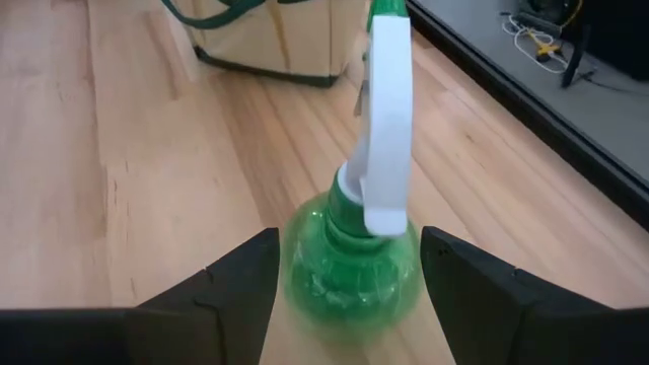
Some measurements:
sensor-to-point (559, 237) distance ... 25.6 centimetres
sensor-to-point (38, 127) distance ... 30.8 centimetres
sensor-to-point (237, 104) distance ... 33.5 centimetres
